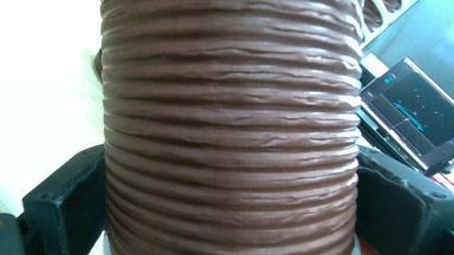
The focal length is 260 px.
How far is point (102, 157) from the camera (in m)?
0.08
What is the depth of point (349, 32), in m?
0.06
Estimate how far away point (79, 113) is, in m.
0.20
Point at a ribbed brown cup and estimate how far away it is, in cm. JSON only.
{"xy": [232, 73], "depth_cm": 4.8}
